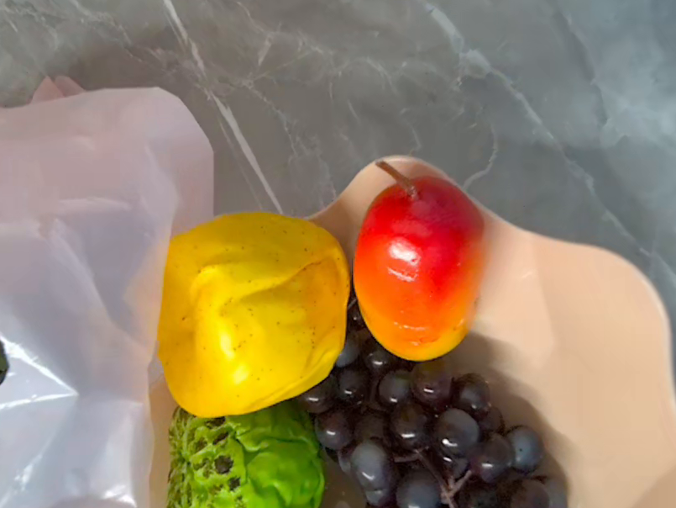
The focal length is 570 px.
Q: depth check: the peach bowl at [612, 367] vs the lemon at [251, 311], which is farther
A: The peach bowl
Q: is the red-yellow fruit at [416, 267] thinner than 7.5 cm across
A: Yes
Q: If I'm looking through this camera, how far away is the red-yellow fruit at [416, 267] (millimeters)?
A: 196 mm
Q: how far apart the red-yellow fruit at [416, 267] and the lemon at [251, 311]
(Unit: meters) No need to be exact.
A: 0.06 m
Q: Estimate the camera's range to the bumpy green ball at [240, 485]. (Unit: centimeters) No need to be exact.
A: 22 cm
